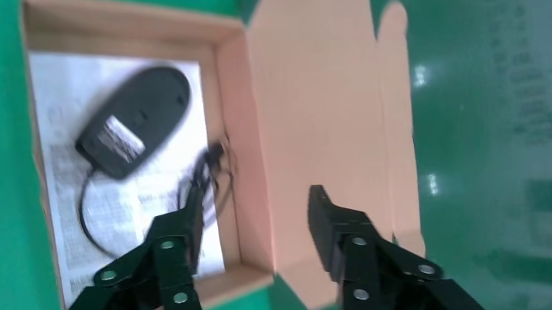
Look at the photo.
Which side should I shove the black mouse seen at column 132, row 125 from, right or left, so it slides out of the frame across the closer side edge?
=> right
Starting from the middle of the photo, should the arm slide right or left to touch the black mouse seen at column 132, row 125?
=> left
